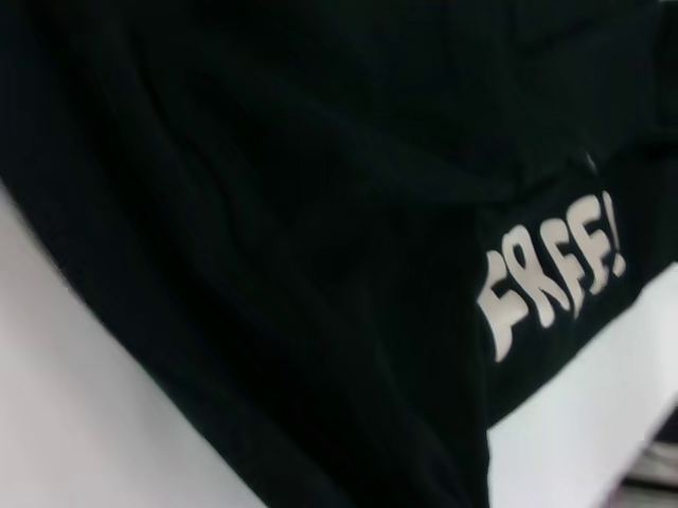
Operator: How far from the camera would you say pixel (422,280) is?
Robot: Roughly 27.1 centimeters.
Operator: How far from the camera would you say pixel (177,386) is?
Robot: Roughly 19.6 centimeters.
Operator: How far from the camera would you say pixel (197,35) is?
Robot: Roughly 20.9 centimeters.
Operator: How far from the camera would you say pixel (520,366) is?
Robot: Roughly 31.5 centimeters.
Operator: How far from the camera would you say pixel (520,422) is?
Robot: Roughly 32.0 centimeters.
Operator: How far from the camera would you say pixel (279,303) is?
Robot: Roughly 21.2 centimeters.
